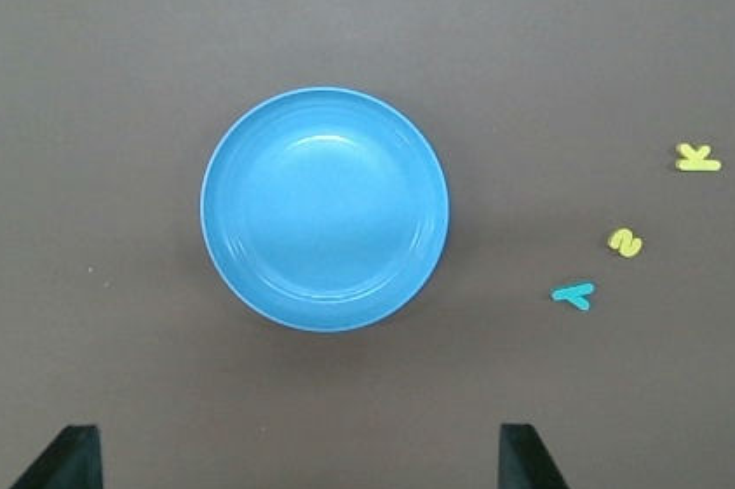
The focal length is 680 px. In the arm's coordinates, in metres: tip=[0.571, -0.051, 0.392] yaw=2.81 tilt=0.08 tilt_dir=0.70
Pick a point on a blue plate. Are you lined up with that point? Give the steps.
Blue plate: at (323, 211)
Spot straight below the gripper: (351, 187)
Error right in the picture ≈ -0.024 m
Error up in the picture ≈ -0.019 m
Picture right, in the arm's axes = (cos(yaw), sin(yaw)) = (cos(2.81), sin(2.81)) = (-0.946, 0.326)
Picture up, in the arm's axes = (-sin(yaw), cos(yaw)) = (-0.326, -0.946)
Move = error right × picture right + error up × picture up = -0.024 × (-0.946, 0.326) + (-0.019) × (-0.326, -0.946) = (0.029, 0.010) m
Target = tip + move = (0.571, -0.051) + (0.029, 0.010) = (0.600, -0.041) m
Length of the move = √(0.029² + 0.010²) = 0.031 m
Lined up (within 0.02 m)? 0.031 ≥ 0.02, so no
